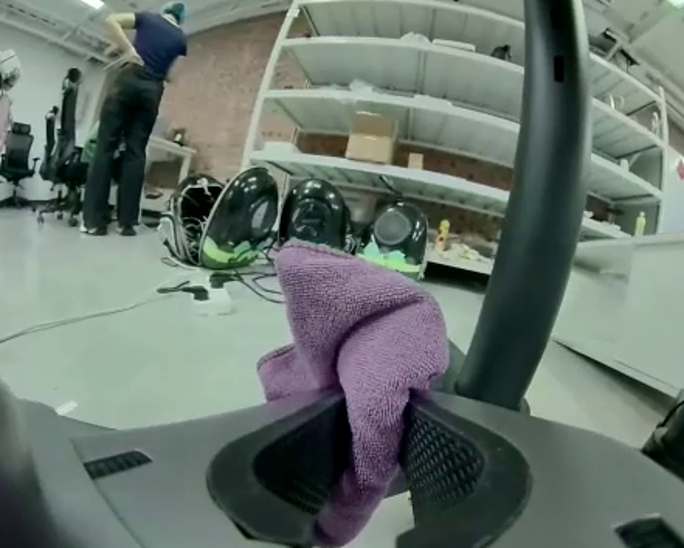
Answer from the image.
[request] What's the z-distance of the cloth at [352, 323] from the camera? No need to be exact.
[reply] approximately 4 inches
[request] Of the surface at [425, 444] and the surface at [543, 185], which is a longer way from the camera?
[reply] the surface at [543, 185]
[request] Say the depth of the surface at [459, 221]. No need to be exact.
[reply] approximately 70 inches
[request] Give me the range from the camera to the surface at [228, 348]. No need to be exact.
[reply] approximately 16 inches
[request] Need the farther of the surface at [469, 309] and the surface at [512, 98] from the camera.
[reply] the surface at [512, 98]
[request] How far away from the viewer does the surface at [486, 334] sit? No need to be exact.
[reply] approximately 5 inches
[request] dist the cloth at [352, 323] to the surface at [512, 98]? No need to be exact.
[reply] approximately 83 inches
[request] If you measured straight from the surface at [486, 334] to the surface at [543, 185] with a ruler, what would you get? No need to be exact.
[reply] approximately 4 inches
